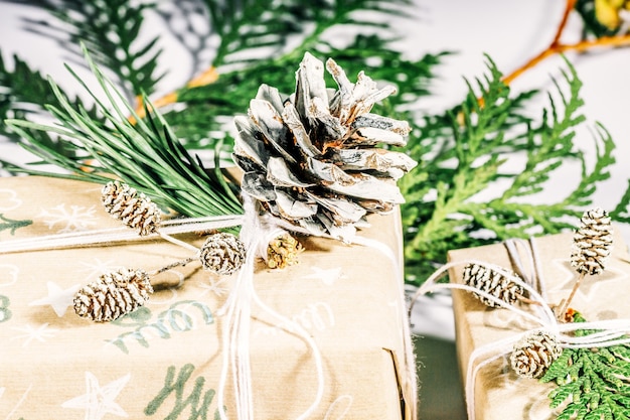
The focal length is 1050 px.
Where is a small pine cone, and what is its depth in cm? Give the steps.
Position in the image: (322, 151)
Edges: (248, 111), (403, 197)
Size in the image = sqrt((403 - 248)**2 + (197 - 111)**2) = 177 px
True size ~ 5.3 cm
Distance = focal length * true size / size in the image = 1050 * 5.3 / 177 = 31.4 cm
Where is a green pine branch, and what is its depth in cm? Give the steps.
Position in the image: (129, 152)
Edges: (8, 120), (240, 204)
Size in the image = sqrt((240 - 8)**2 + (204 - 120)**2) = 247 px
True size ~ 7.8 cm
Distance = focal length * true size / size in the image = 1050 * 7.8 / 247 = 33.2 cm
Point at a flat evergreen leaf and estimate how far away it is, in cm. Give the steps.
Position in the image: (485, 165)
Edges: (405, 234), (582, 105)
Size in the image = sqrt((582 - 405)**2 + (234 - 105)**2) = 219 px
True size ~ 8.5 cm
Distance = focal length * true size / size in the image = 1050 * 8.5 / 219 = 40.8 cm
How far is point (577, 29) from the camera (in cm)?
46.2
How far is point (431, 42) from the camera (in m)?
0.472
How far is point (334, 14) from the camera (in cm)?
47.2
